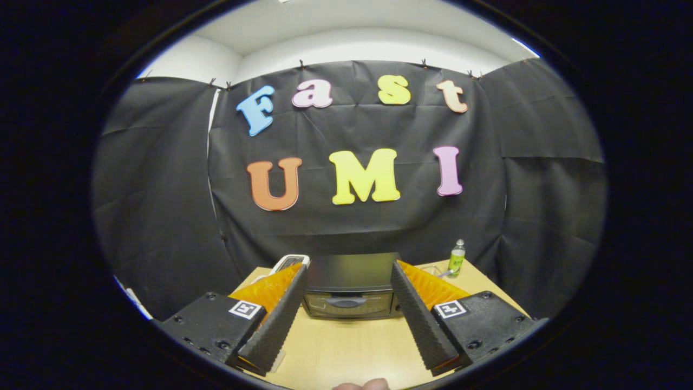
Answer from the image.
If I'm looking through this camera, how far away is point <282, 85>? Roughly 0.867 m
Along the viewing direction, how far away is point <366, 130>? Roughly 0.897 m
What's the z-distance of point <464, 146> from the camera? Roughly 0.861 m
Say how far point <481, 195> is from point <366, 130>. Roughly 0.861 m
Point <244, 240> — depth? Roughly 0.923 m
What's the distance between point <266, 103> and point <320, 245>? Roughly 1.077 m
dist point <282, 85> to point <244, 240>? Roughly 1.202 m
